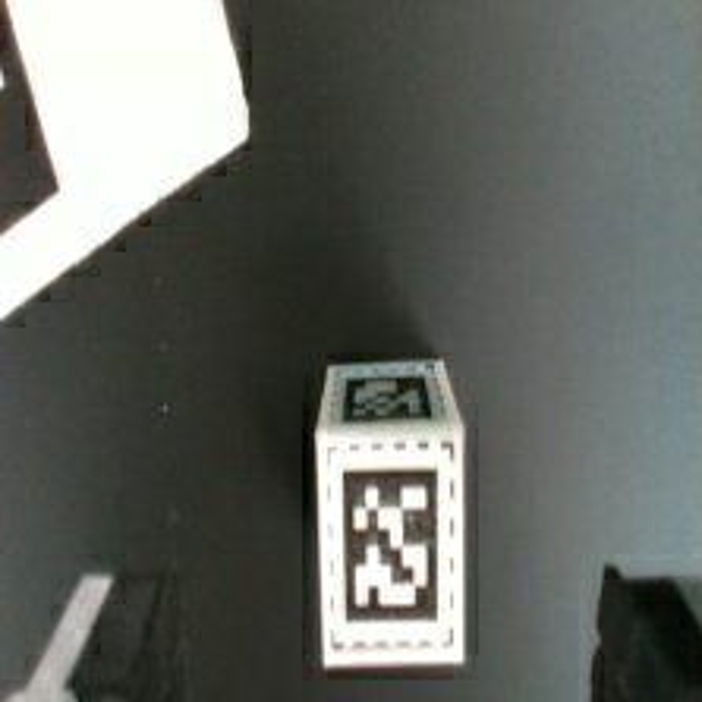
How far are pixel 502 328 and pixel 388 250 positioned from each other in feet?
0.104

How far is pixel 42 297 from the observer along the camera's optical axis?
0.132 meters

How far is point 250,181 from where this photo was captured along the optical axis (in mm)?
126

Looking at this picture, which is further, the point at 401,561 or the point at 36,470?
the point at 36,470

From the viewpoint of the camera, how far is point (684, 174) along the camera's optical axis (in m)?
0.121

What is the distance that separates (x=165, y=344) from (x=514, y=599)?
0.103 metres

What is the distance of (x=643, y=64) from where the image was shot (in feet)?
0.390

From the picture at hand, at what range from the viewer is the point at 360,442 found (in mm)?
103

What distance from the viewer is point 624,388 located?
12.9 cm

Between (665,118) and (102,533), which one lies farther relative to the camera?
(102,533)

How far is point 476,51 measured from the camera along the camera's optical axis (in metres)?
0.120

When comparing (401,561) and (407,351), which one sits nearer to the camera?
(401,561)

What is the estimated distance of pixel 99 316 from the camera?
13.2 cm

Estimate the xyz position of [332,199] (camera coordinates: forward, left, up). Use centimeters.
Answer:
(12.6, 0.5, 2.2)

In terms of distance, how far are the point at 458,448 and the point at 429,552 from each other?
14 mm

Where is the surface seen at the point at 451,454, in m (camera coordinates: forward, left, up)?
(0.102, -0.021, -0.012)

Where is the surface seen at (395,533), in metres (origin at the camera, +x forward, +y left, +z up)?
(0.105, -0.009, -0.022)

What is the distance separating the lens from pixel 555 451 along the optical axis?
132mm

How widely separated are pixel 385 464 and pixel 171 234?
0.067 metres

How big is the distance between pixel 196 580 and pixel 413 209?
3.28 inches
